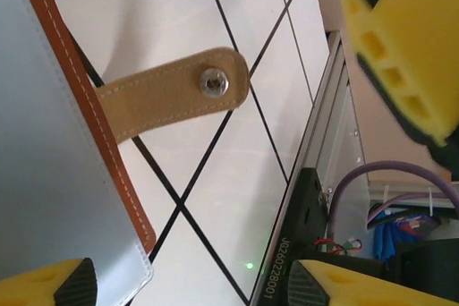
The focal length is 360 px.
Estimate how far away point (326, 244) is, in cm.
30.6
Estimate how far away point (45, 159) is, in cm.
10.2
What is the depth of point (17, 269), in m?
0.096
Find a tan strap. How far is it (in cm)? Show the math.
Position in the image: (156, 97)
Edges: (104, 114), (247, 71)
Apparent size = √((247 - 104)² + (114 - 71)²) = 149 px
Real size ≈ 5.1 cm
Depth = focal length · real size / apparent size = 360 · 5.1 / 149 = 12.3 cm
